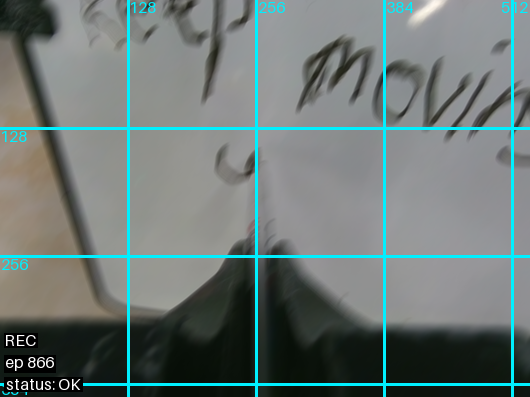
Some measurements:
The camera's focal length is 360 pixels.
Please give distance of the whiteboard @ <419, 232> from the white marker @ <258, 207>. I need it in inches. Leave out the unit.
5.0
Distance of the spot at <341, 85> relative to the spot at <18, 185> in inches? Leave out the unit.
12.9
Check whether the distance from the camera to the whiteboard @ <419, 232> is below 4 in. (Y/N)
N.
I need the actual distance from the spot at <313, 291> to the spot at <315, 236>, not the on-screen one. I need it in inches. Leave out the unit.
5.9
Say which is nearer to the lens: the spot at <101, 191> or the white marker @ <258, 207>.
white marker @ <258, 207>
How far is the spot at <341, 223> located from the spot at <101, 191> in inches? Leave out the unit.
6.1
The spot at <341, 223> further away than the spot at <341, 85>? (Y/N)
Y.
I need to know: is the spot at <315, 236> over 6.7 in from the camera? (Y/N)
Y.
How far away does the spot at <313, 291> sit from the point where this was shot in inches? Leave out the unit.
3.6
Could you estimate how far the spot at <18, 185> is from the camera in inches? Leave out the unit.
13.6
